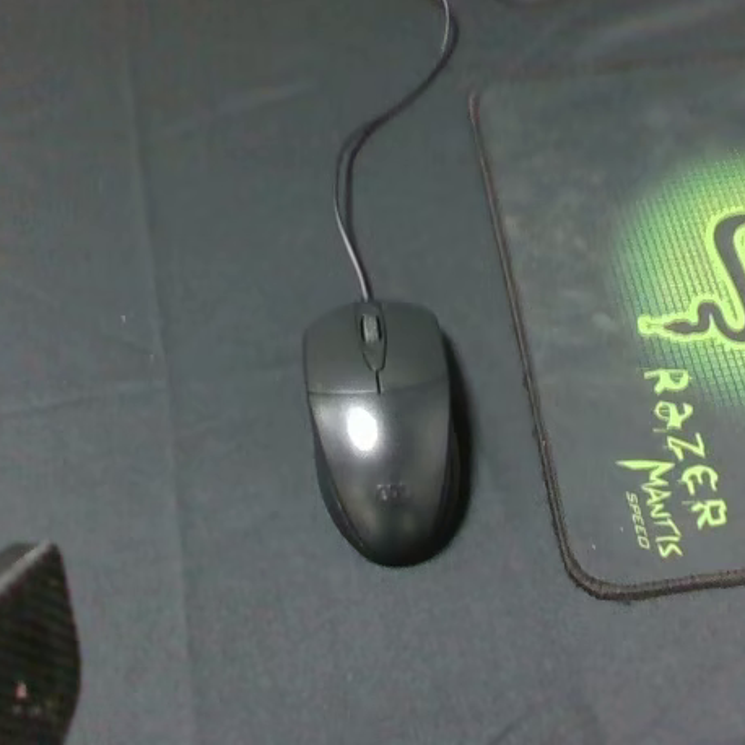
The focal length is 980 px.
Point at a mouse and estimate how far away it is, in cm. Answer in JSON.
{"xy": [379, 386], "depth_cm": 37.9}
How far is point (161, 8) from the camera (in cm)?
53.1
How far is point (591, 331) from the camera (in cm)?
42.7
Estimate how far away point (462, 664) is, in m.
0.36
